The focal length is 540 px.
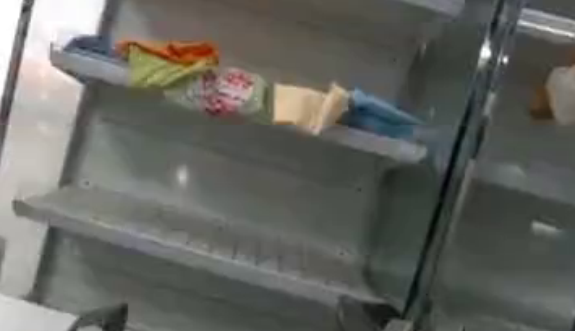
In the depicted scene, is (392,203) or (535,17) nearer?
(535,17)

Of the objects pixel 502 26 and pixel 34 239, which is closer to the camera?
pixel 502 26

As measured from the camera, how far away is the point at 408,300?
1.148 meters

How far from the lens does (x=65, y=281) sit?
1.549 m

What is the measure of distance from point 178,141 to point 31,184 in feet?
1.447

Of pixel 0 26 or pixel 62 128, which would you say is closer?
pixel 62 128

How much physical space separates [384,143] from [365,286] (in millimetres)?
367

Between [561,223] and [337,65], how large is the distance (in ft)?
2.318

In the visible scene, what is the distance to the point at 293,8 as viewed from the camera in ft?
4.903

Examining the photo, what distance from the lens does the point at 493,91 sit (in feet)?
3.690

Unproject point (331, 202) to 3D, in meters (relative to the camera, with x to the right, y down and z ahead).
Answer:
(0.123, 0.108, 1.590)

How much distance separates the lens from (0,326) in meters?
0.457

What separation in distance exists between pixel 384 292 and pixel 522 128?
0.478 m

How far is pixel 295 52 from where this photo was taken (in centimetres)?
159.5

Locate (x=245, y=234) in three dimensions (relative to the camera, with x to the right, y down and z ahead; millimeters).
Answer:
(-125, 200, 1545)

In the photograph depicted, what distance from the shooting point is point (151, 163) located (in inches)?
61.94

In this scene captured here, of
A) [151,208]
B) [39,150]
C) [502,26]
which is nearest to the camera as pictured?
[502,26]

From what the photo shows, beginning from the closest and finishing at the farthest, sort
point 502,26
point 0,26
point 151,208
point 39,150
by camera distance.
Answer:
point 502,26, point 39,150, point 151,208, point 0,26

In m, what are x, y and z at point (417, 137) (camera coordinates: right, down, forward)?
(0.294, -0.063, 1.286)

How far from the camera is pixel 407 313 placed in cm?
113.8

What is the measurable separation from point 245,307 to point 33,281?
644 millimetres

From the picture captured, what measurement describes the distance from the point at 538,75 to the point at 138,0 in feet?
3.546

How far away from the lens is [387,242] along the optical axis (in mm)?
1426
